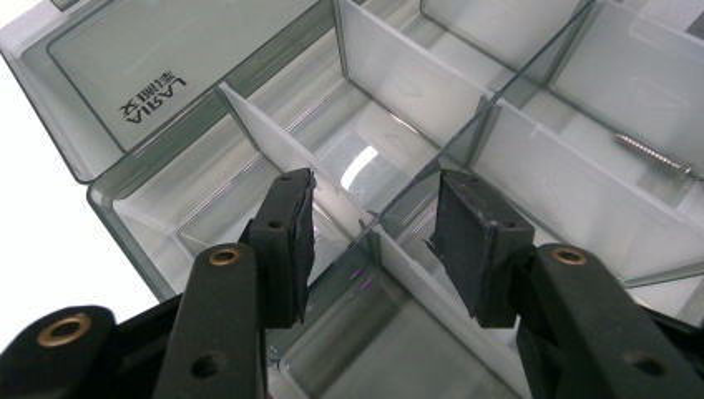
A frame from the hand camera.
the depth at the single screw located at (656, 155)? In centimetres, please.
12.7 cm.
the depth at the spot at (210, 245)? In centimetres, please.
13.3 cm.
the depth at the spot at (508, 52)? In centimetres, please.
14.5 cm.
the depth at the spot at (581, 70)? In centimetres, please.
12.6 cm.
